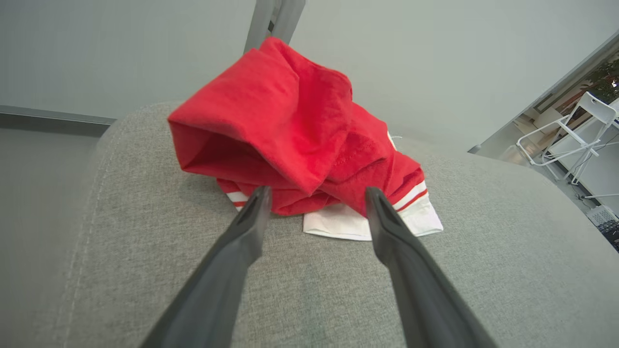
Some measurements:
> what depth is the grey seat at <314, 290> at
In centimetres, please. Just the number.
15.0
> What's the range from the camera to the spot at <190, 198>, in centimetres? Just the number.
16.4
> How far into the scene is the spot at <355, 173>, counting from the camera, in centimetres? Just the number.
15.4
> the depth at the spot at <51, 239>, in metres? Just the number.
0.373
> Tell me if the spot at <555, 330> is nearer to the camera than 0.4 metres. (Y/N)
Y
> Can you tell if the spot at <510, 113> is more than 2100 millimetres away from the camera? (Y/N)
N
